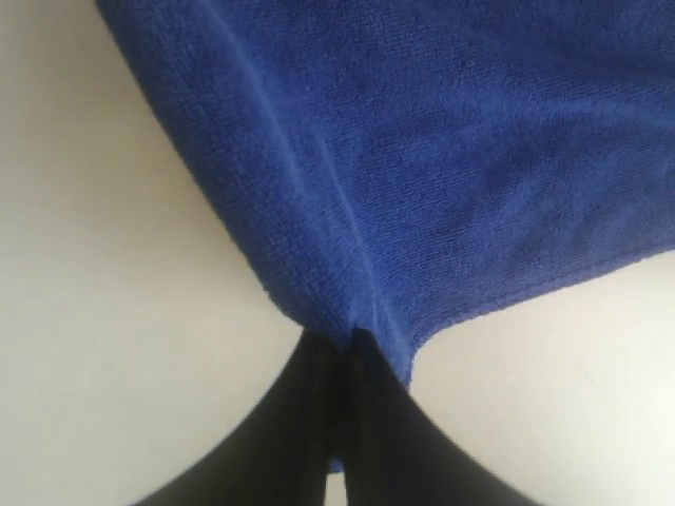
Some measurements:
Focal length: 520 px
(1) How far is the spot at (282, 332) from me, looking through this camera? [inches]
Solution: 7.0 inches.
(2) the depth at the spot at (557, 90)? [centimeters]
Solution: 17.2 centimeters.
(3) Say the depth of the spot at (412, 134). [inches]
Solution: 6.6 inches.
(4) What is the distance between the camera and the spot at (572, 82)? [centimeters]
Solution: 17.3 centimeters.
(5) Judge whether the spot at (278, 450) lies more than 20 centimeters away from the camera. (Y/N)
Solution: N.
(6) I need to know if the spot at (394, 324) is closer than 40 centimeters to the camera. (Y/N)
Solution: Y.
